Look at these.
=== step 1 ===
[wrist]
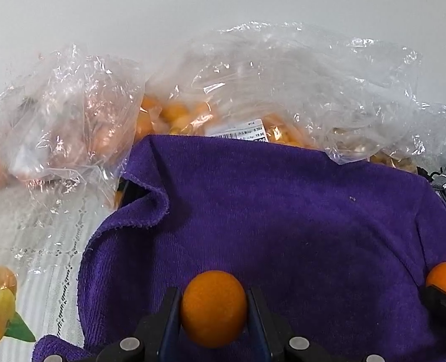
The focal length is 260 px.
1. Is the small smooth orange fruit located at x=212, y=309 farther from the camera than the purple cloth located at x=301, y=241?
no
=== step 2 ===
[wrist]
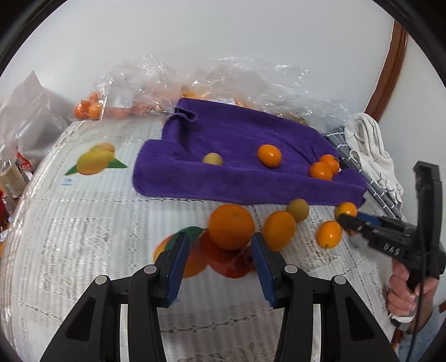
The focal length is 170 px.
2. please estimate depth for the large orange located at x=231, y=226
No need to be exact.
Around 133 millimetres.
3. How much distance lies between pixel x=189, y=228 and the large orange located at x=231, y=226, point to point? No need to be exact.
About 41 millimetres apart.
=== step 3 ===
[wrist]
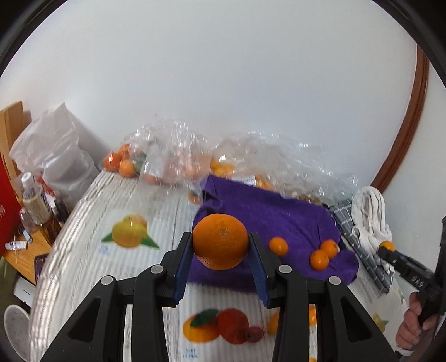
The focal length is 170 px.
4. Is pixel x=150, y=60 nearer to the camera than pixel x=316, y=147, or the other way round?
Pixel x=150, y=60 sits closer.
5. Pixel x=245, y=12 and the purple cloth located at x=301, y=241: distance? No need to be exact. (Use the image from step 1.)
Somewhere around 244 millimetres.
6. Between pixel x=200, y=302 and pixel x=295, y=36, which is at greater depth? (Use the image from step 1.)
Pixel x=295, y=36 is further.
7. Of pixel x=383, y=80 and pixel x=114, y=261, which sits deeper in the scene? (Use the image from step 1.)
It's pixel x=383, y=80.
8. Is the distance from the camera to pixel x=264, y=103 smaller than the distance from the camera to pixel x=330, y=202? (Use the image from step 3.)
yes
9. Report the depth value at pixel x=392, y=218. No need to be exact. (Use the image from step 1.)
Its depth is about 225 millimetres.
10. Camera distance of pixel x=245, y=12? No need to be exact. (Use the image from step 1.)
It's roughly 244 millimetres from the lens.
